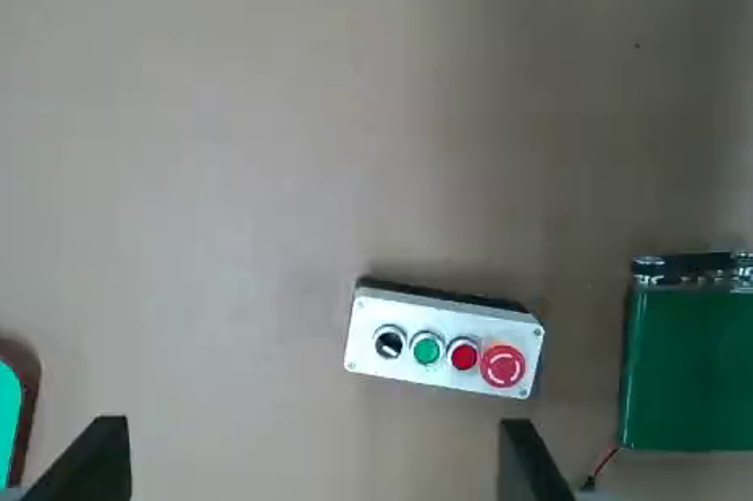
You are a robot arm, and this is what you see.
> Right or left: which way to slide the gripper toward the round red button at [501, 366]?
Going by the photo, right.
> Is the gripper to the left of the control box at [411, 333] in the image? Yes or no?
Yes.
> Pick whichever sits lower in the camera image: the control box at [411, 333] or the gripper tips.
The gripper tips are lower in the camera image.
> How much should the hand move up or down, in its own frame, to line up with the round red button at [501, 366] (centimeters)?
Go 12cm down.
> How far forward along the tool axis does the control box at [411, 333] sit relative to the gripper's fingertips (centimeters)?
Looks like 39cm.
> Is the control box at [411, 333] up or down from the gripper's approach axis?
It's down.
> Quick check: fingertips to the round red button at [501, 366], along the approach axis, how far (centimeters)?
That'd be 37cm.
